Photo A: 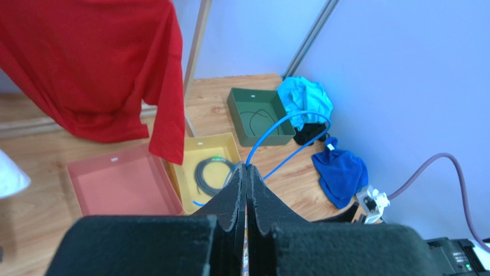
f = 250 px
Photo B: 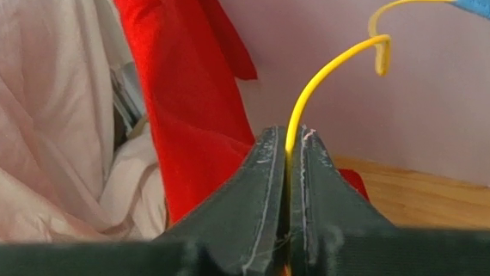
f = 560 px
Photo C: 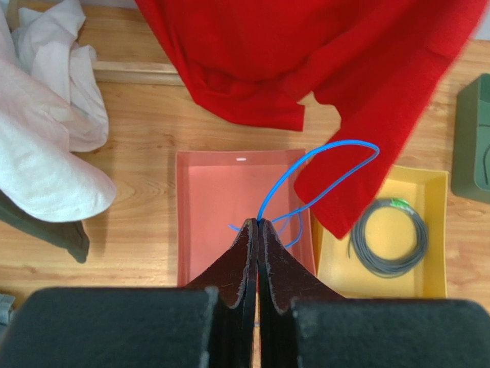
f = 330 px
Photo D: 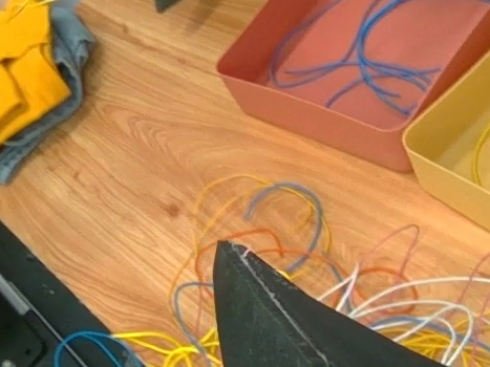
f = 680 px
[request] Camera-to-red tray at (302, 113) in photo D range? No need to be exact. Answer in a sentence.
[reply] I'd estimate 0.56 metres.
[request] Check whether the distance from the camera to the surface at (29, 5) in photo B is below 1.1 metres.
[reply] Yes
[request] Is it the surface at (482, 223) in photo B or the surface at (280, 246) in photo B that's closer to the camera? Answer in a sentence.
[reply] The surface at (280, 246) in photo B is nearer the lens.
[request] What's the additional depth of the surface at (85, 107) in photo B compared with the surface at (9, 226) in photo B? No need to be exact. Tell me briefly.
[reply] Around 0.24 metres, I think.
